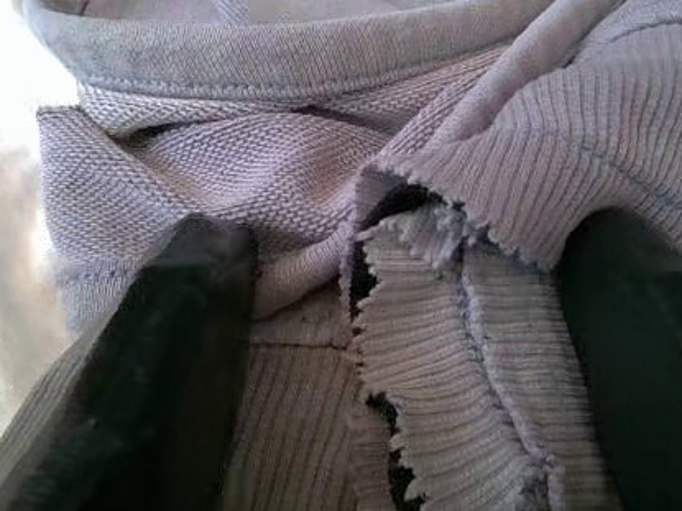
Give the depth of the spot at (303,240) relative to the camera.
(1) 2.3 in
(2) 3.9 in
2
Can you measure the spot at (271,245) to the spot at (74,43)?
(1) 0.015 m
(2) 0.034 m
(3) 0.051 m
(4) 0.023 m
3
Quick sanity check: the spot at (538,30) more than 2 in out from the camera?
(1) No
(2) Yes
2
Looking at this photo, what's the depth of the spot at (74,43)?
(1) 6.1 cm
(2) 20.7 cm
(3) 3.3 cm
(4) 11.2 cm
4
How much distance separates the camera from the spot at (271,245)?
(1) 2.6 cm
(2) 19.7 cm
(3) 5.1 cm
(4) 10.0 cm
4
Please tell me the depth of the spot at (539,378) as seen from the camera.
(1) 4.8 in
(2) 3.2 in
2
